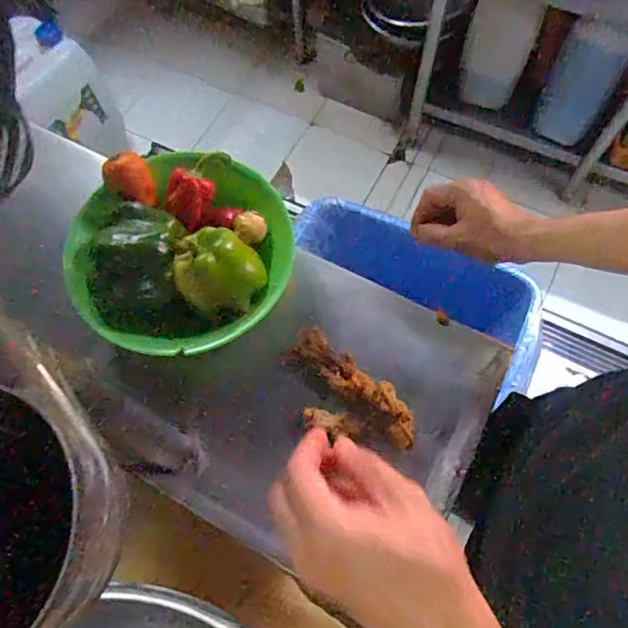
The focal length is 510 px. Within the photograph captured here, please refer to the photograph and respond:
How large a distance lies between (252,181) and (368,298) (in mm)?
172

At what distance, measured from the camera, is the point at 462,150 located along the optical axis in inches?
67.19

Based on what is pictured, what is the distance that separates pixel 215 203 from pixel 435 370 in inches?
11.03

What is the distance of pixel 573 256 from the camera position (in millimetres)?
494

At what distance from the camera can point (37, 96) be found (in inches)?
52.79

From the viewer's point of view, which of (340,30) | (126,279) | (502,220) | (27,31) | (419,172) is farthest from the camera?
(419,172)

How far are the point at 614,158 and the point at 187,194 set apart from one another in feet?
4.548

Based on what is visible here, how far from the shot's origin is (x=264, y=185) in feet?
1.687

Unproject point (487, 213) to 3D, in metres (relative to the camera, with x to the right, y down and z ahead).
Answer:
(0.172, -0.100, 0.508)

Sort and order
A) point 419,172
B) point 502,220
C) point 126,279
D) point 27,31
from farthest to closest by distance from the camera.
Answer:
point 419,172 → point 27,31 → point 502,220 → point 126,279

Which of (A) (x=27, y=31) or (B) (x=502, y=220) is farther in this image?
(A) (x=27, y=31)

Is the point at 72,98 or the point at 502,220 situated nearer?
the point at 502,220

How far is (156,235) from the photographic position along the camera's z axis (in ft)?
1.460

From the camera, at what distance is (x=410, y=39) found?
148.5 centimetres

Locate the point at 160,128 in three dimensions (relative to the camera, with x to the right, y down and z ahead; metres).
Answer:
(-0.564, -0.683, 1.887)

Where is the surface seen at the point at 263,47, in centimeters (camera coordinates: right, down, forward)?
(-16.4, -86.0, 165.8)

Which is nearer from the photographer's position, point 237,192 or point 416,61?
point 237,192

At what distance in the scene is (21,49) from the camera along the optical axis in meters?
1.300

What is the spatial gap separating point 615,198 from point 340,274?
55.29 inches

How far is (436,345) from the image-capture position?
0.535 meters

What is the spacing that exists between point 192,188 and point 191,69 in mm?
1442

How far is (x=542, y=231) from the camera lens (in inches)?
19.59

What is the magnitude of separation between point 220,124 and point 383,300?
1.584 metres
